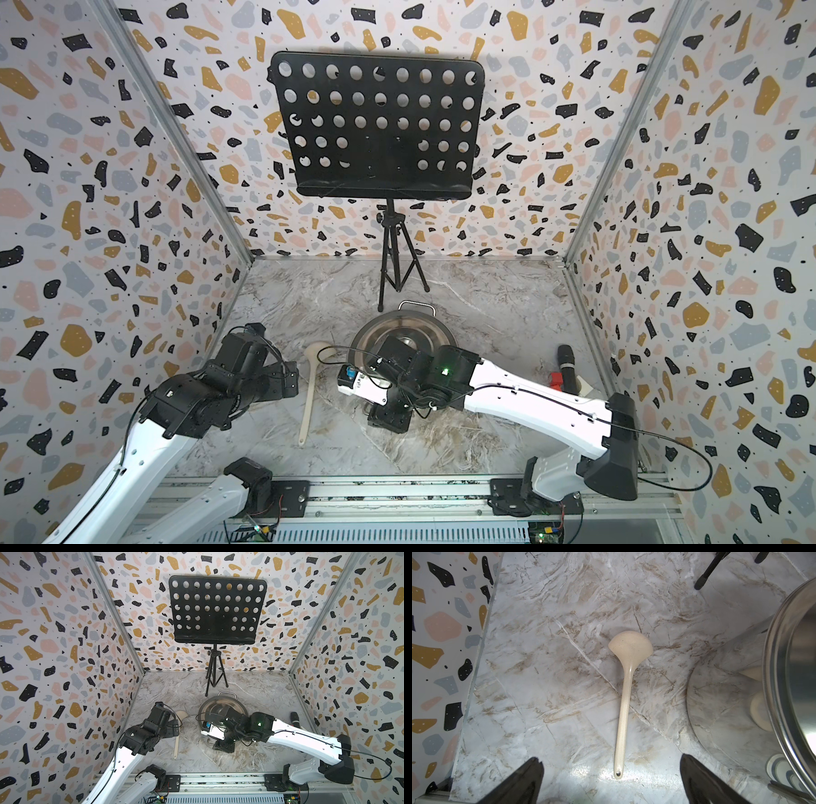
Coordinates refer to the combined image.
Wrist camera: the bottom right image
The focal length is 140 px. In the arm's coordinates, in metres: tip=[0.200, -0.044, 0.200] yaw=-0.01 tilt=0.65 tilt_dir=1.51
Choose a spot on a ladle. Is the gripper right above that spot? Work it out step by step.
Ladle: at (625, 704)
Going straight down, the gripper lands at: (607, 728)
Gap right in the picture: about 0.032 m
Gap up in the picture: about 0.042 m
Picture right, in the arm's axes = (cos(yaw), sin(yaw)) = (cos(-0.01), sin(-0.01)) = (1.000, -0.010)
Picture up, in the arm's axes = (-sin(yaw), cos(yaw)) = (0.010, 1.000)
Move = gap right * picture right + gap up * picture up = 0.032 * (1.000, -0.010) + 0.042 * (0.010, 1.000) = (0.032, 0.042) m
New position = tip + move = (0.200, -0.044) + (0.032, 0.042) = (0.232, -0.002) m
Distance to move = sqrt(0.032^2 + 0.042^2) = 0.053 m
Lined up (within 0.02 m)? 0.053 >= 0.02, so no
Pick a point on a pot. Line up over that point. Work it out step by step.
Pot: at (728, 693)
Going straight down, the gripper lands at: (607, 728)
Gap right in the picture: about 0.160 m
Gap up in the picture: about 0.054 m
Picture right, in the arm's axes = (cos(yaw), sin(yaw)) = (cos(-0.01), sin(-0.01)) = (1.000, -0.010)
Picture up, in the arm's axes = (-sin(yaw), cos(yaw)) = (0.010, 1.000)
Move = gap right * picture right + gap up * picture up = 0.160 * (1.000, -0.010) + 0.054 * (0.010, 1.000) = (0.161, 0.052) m
New position = tip + move = (0.200, -0.044) + (0.161, 0.052) = (0.361, 0.008) m
Distance to move = sqrt(0.161^2 + 0.052^2) = 0.169 m
Lined up to begin with (within 0.02 m)? 0.169 >= 0.02, so no
